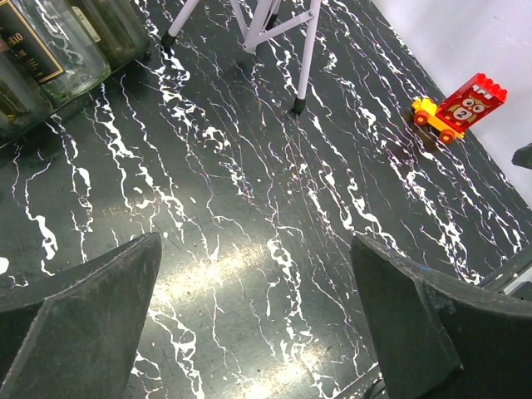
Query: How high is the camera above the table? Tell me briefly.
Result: It's 39.0 cm up.
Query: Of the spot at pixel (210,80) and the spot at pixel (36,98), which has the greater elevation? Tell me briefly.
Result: It's the spot at pixel (36,98).
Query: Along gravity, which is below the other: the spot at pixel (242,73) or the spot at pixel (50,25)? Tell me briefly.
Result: The spot at pixel (242,73) is lower.
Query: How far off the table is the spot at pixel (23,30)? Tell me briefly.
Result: It's 9.9 cm up.
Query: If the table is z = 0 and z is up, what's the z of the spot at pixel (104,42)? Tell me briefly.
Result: Its height is 5.8 cm.
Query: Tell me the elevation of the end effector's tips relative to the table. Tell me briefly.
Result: The drop is 25.5 cm.
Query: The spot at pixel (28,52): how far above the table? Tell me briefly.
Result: Its height is 8.0 cm.
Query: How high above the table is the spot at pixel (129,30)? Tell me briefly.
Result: Its height is 6.7 cm.
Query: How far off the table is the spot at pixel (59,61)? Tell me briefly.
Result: It's 7.3 cm up.
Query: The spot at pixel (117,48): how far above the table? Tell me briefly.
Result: Its height is 5.4 cm.
